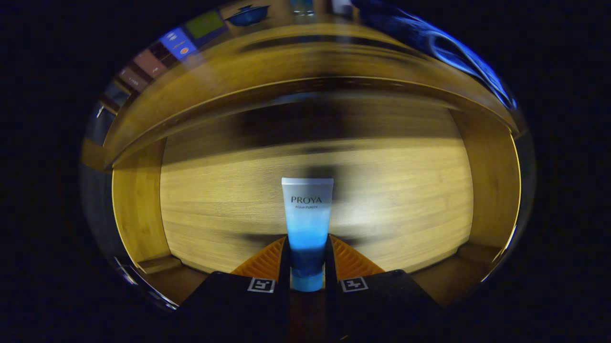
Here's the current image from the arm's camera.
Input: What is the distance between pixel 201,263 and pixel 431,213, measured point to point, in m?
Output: ~0.298 meters.
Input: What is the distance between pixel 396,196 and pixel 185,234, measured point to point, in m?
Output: ~0.259 meters.
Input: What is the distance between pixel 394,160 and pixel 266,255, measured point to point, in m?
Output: ~0.146 meters.
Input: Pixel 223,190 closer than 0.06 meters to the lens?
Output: No.
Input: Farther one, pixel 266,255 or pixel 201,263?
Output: Pixel 201,263.
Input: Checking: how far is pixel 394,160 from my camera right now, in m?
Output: ~0.131 meters.
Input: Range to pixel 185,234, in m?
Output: ~0.148 meters.
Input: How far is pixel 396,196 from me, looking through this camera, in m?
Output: ~0.130 meters.
